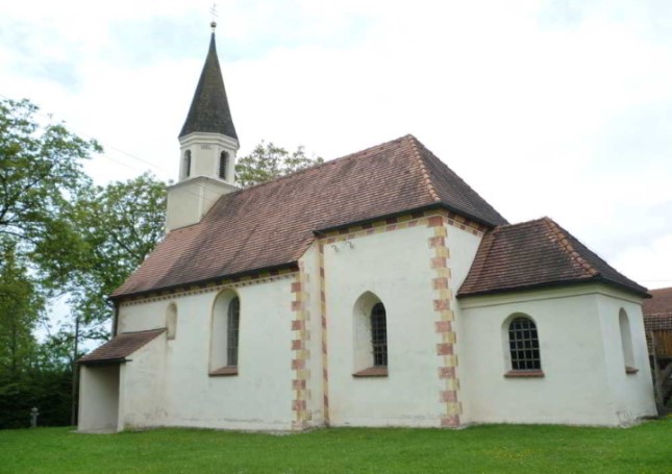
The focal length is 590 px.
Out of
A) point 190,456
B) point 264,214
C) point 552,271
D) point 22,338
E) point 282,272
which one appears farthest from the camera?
point 22,338

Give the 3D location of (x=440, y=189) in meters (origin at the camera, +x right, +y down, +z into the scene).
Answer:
(3.06, -1.41, 17.20)

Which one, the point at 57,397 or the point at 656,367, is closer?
the point at 656,367

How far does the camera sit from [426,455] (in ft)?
35.5

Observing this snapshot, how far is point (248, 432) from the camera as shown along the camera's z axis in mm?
17219

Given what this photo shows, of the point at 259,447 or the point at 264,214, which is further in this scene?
the point at 264,214

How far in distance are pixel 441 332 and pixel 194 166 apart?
52.1 feet

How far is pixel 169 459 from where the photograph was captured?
12.2 m

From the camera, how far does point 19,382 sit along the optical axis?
27.1 metres

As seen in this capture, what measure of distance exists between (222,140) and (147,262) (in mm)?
6589

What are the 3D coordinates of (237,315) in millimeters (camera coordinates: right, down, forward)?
(-3406, 2689, 20156)

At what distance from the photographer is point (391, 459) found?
1062 centimetres

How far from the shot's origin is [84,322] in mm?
32562

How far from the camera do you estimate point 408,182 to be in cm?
1773

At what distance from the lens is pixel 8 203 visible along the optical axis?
19672 mm

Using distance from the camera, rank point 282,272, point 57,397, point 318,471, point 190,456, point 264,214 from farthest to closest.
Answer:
point 57,397 > point 264,214 > point 282,272 > point 190,456 > point 318,471

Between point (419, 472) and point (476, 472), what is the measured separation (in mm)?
888

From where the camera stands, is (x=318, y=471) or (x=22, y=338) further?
(x=22, y=338)

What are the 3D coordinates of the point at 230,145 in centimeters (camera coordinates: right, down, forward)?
(-496, -432, 2759)

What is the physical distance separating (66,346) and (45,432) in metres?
13.8

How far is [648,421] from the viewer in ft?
48.6

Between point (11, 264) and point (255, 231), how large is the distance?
8240 millimetres

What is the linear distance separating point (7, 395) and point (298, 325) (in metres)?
17.3
